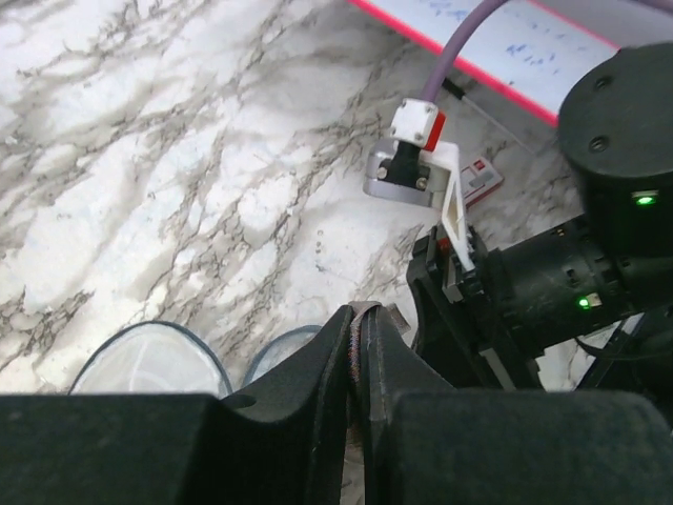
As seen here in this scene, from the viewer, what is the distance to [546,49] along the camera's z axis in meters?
0.39

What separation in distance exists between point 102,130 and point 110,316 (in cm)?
19.4

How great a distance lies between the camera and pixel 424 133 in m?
0.20

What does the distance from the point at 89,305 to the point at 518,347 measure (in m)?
0.36

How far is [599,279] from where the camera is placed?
19.8 cm

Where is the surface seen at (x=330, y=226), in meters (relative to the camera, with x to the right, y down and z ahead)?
(-0.004, -0.025, 0.447)

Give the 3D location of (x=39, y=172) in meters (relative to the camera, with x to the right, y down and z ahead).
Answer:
(-0.283, -0.077, 0.464)

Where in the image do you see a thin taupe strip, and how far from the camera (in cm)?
(355, 335), 11.4 cm

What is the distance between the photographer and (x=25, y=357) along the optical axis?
402 mm

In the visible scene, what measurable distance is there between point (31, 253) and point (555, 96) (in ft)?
1.51

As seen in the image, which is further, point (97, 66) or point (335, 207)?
point (97, 66)

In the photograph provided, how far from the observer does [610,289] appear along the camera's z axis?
197mm

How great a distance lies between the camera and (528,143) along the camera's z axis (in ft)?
1.59

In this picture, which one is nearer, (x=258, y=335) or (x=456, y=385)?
(x=456, y=385)

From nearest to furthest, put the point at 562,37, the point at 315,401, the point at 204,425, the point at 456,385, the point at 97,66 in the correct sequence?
1. the point at 204,425
2. the point at 315,401
3. the point at 456,385
4. the point at 562,37
5. the point at 97,66

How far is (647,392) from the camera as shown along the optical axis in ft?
1.24

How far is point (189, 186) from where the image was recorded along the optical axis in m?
0.46

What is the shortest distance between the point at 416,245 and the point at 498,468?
9.16 inches
